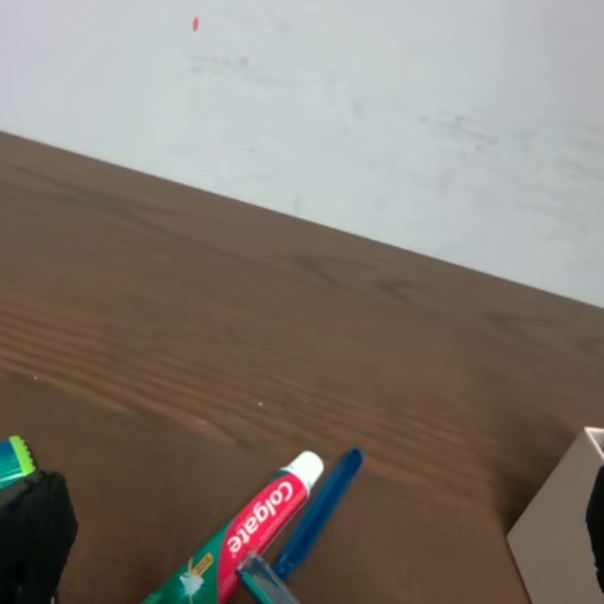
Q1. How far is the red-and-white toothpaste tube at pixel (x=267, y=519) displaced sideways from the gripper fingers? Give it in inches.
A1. left: 0.9 inches

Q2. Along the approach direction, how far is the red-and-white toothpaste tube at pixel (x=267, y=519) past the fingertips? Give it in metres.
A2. 0.121 metres

